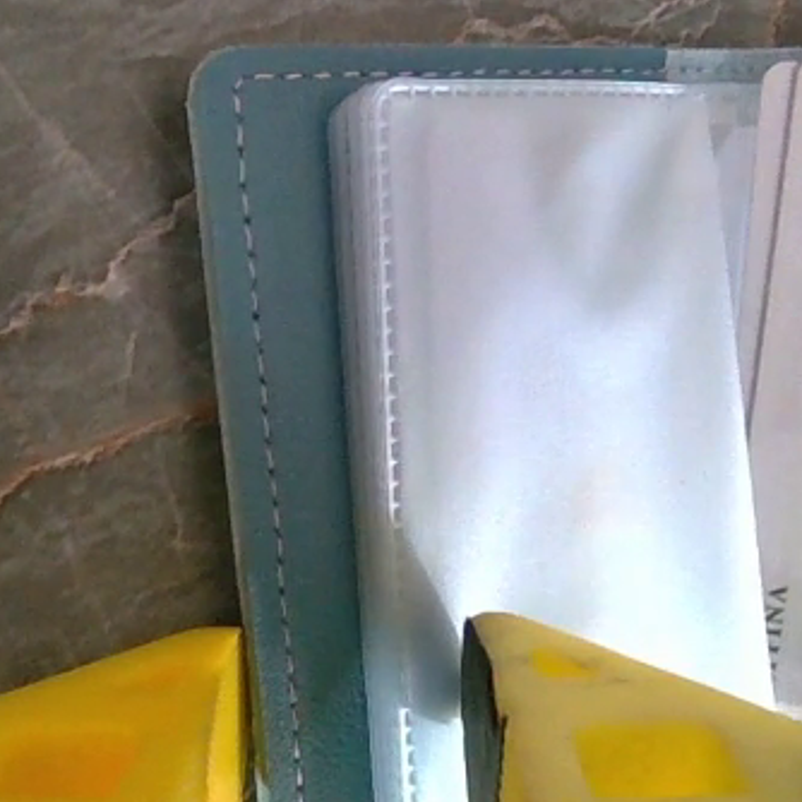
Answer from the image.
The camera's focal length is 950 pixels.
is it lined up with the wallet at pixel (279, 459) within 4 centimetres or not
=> Yes.
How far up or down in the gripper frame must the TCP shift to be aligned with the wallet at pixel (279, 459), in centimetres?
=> 2.0 centimetres up.
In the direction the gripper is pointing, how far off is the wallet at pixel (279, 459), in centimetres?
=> About 0.7 centimetres.
